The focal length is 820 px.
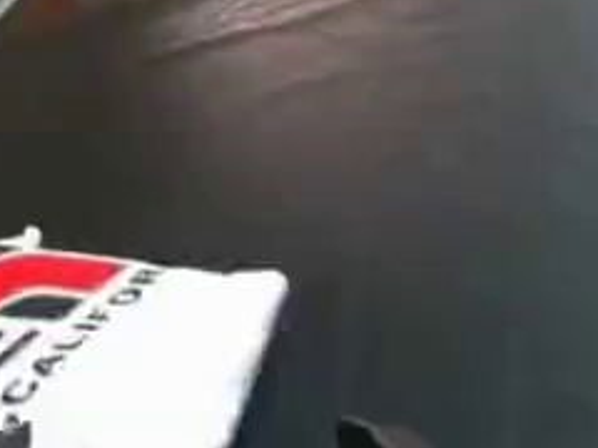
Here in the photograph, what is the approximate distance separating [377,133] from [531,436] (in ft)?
0.57

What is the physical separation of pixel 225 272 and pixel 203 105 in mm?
151

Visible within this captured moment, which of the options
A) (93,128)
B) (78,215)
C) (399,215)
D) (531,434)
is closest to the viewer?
(531,434)

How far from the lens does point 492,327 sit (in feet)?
0.87

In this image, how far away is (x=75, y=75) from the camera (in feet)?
1.79

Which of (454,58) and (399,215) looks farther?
(454,58)

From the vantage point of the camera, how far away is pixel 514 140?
340 millimetres

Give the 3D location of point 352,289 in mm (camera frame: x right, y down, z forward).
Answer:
(17, 24, 297)

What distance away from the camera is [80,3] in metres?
1.19

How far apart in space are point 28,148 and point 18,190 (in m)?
0.05

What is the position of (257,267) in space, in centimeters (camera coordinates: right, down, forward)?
(-1.7, 1.7, 32.1)

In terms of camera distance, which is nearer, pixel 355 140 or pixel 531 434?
pixel 531 434

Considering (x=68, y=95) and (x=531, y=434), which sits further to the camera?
(x=68, y=95)

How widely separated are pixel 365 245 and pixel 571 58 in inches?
5.28

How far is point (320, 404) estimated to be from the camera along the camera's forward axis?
258mm

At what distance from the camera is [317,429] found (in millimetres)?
251

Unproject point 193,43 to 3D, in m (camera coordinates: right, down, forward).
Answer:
(-0.070, -0.116, 0.522)

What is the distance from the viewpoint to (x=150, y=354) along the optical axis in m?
0.25

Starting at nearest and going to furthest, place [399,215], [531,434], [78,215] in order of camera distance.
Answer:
[531,434], [399,215], [78,215]

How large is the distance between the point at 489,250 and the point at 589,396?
0.07 metres

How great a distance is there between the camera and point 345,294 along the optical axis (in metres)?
0.30

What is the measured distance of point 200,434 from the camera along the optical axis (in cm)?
22.6

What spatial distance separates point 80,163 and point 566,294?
27.2 cm
